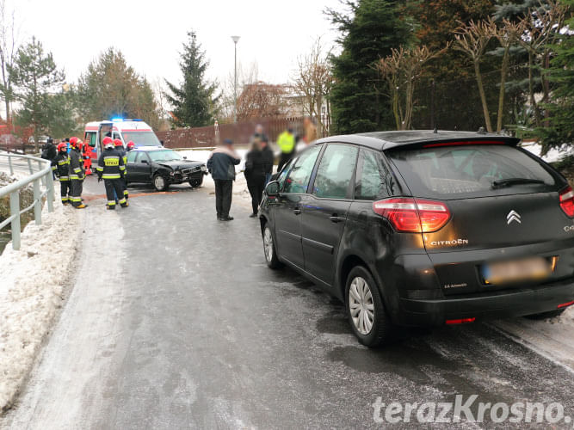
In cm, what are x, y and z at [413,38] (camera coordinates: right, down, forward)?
(421, -589, 1658)

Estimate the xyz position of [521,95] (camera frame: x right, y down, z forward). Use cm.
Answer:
(706, -361, 1500)

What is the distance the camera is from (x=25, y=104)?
4365 cm

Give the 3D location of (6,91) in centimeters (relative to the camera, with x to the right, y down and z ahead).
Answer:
(-2482, -1093, 4360)

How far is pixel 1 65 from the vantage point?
47.3 meters

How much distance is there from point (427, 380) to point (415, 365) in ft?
0.80

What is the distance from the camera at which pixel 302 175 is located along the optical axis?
17.8 feet

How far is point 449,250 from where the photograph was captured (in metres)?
3.42

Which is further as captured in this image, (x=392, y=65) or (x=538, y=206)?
(x=392, y=65)

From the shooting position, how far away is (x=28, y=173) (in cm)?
2304

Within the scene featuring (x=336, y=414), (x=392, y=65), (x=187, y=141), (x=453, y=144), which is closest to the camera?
(x=336, y=414)

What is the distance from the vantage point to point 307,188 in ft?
16.8

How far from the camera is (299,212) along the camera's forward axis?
16.9 feet

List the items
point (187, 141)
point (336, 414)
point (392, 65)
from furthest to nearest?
point (187, 141) → point (392, 65) → point (336, 414)

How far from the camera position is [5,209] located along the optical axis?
79.3 feet

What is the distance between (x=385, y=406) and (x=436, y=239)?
116cm

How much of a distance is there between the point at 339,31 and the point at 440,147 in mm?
13982

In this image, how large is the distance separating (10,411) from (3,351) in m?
0.83

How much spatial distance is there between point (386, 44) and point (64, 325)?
1443 cm

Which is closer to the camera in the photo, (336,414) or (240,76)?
(336,414)

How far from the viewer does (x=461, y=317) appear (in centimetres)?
344

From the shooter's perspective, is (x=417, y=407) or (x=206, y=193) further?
(x=206, y=193)

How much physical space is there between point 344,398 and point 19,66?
48.6 meters
